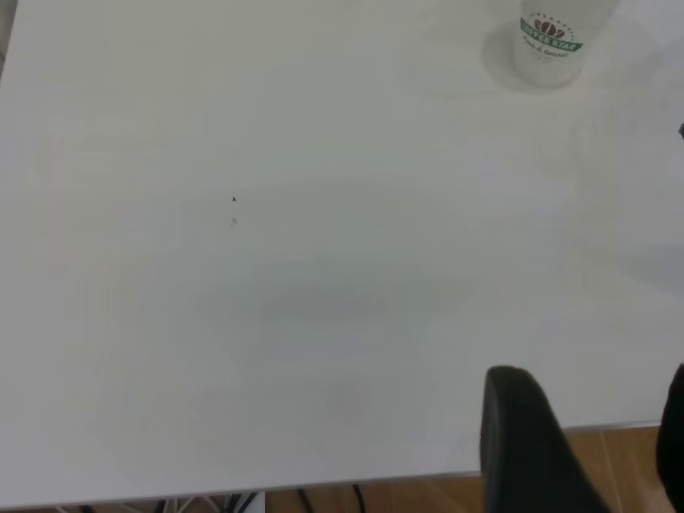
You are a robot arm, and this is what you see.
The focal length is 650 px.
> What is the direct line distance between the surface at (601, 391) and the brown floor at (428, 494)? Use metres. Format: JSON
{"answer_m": 0.97}
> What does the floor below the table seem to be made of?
Wood or wood-look material
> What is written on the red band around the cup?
The band is green, not red; it appears to read "Silver Star" or similar.
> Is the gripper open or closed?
The gripper is open, with a gap between its two black fingers.
